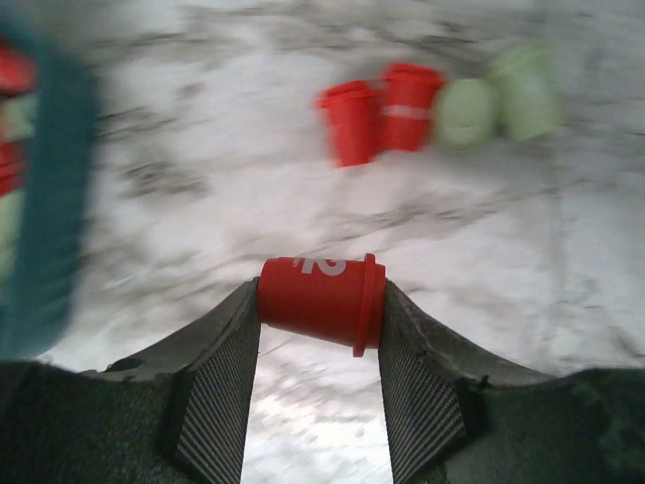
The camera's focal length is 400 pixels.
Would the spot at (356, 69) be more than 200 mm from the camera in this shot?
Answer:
yes
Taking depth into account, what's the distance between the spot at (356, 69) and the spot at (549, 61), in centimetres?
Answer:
10.4 cm
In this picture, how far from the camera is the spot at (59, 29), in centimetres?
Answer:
27.9 cm
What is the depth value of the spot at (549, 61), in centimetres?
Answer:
19.6 cm
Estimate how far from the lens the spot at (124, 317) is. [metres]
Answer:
0.287 m
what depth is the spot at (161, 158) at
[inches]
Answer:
10.7 in
